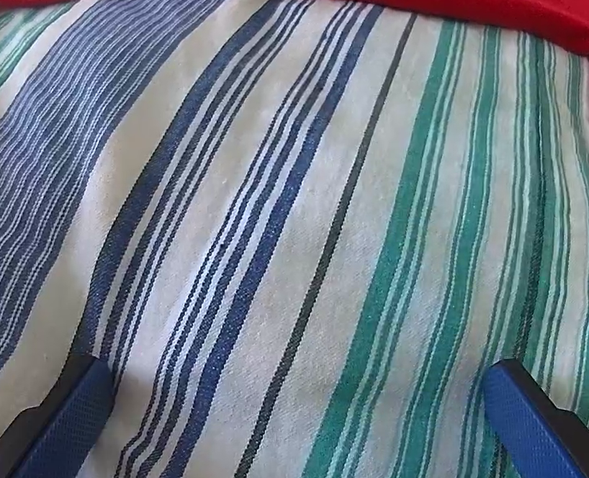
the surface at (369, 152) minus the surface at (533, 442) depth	5.3 cm
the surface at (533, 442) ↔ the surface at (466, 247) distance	5.7 cm
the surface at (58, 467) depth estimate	6.9 cm
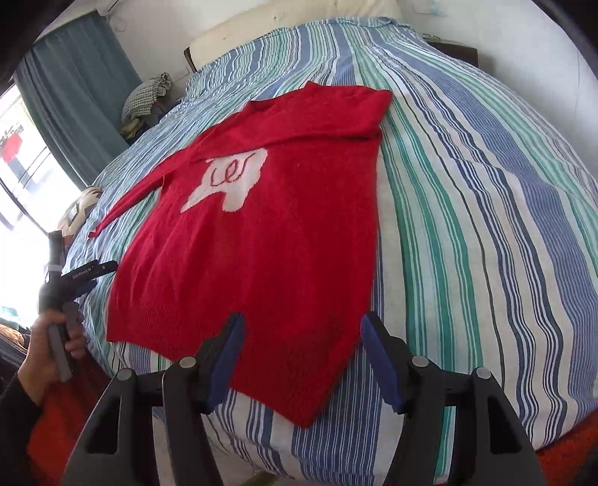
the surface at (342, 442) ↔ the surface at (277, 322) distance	8.2 cm
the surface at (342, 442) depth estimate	9.5 cm
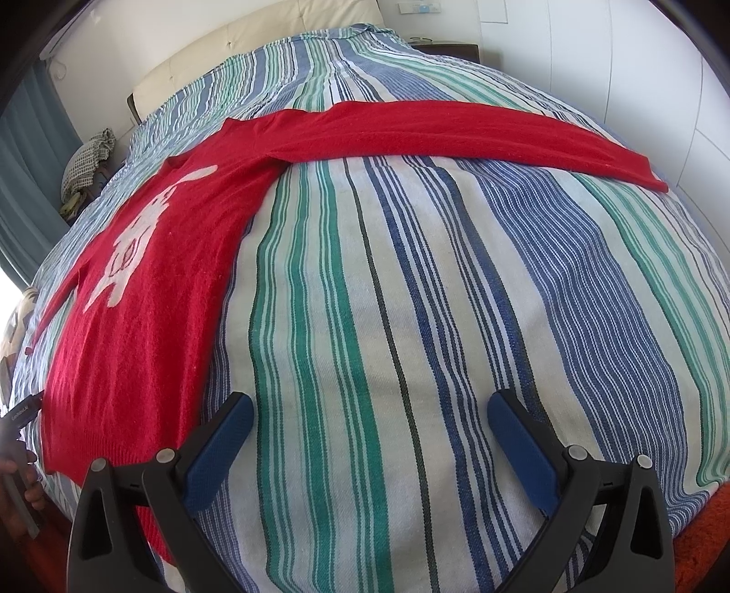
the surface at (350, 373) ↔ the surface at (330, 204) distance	10.7 cm
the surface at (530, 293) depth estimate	10.2 cm
